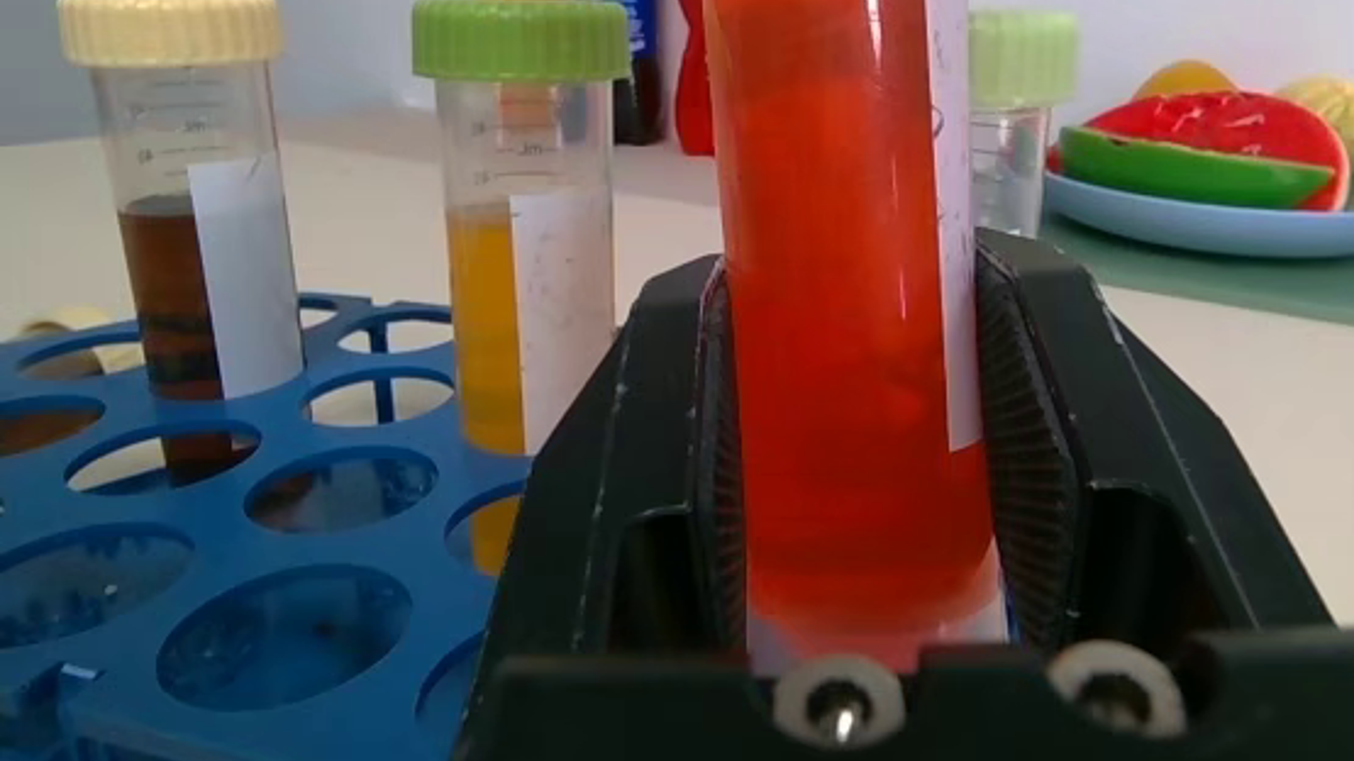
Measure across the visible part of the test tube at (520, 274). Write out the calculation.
Actual size ≈ 7.9 cm
Opposite edges: (520, 1), (520, 454)
Apparent size = 454 - 1 = 453 px
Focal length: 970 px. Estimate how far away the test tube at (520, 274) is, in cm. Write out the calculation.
Depth = focal length · actual size / apparent size = 970 · 7.9 / 453 = 16.9 cm
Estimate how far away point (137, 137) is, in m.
0.176
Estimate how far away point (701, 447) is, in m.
0.070
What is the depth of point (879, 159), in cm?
9.0
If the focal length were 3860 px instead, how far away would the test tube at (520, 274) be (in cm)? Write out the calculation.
Depth = focal length · actual size / apparent size = 3860 · 7.9 / 453 = 67.3 cm
